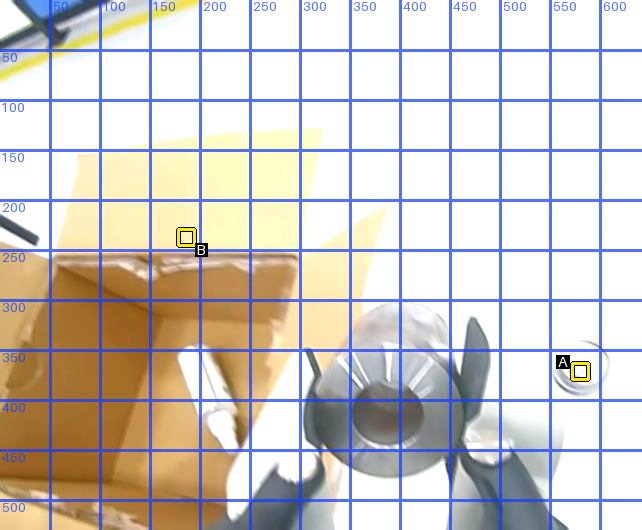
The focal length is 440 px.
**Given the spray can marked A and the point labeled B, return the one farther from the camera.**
point labeled B

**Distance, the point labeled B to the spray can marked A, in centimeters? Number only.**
34.8

